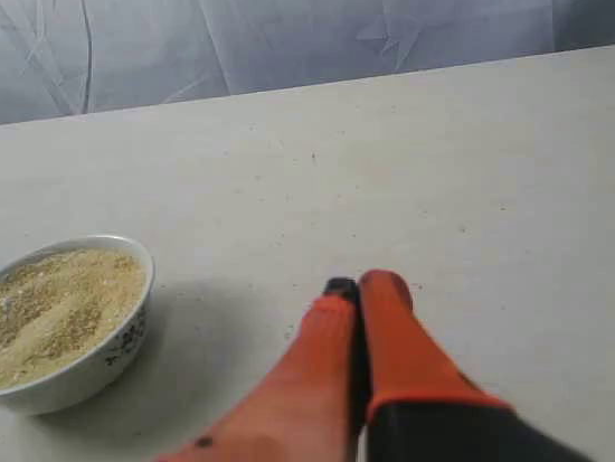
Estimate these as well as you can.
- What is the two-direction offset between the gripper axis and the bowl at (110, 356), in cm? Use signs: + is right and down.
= [-13.8, 13.5]
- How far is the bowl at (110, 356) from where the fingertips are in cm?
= 25.1
